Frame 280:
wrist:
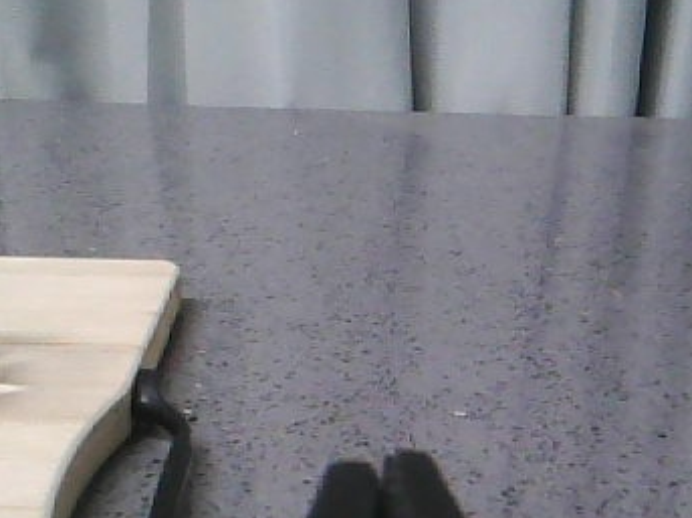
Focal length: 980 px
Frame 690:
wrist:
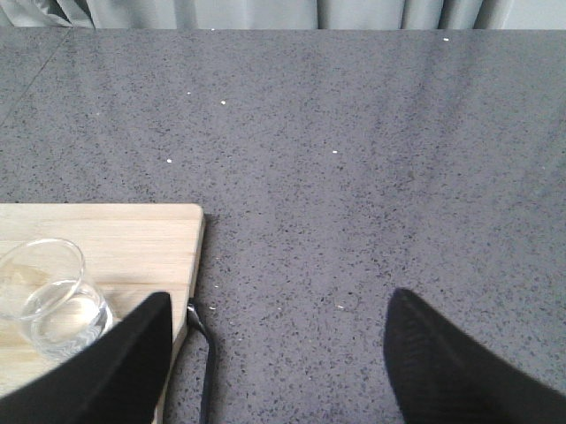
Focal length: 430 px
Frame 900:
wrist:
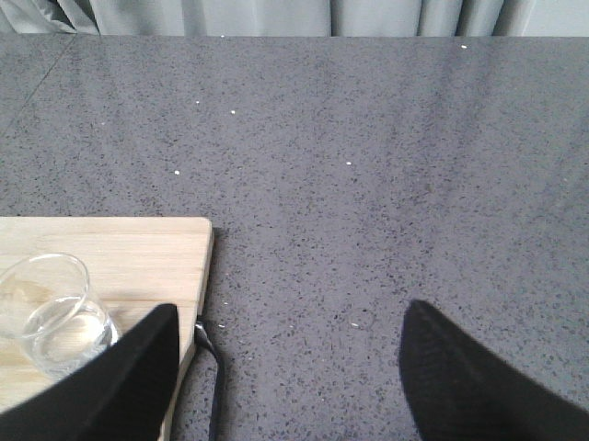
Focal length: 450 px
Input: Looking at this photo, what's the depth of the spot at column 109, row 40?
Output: ~56.9 cm.
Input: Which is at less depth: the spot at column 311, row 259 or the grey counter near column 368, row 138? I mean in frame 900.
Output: The spot at column 311, row 259.
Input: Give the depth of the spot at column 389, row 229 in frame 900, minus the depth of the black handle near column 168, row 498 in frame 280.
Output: 10.0 cm.
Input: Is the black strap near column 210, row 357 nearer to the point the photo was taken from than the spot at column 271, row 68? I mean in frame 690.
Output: Yes.
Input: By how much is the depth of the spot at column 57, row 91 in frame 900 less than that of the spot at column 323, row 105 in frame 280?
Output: 21.0 cm.
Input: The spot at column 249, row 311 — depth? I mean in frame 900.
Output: ~30.2 cm.
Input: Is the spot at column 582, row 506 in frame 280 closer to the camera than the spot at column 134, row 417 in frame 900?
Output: No.
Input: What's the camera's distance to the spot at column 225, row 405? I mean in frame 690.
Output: ~25.2 cm.
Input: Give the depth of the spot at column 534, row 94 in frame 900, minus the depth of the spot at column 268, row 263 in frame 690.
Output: 16.8 cm.
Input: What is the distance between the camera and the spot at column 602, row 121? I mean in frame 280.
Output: ~67.9 cm.
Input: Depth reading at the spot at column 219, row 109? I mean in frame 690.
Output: ~45.3 cm.
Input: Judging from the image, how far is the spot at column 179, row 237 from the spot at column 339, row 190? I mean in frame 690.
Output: ~14.0 cm.
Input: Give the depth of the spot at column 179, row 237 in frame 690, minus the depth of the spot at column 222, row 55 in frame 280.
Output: -39.0 cm.
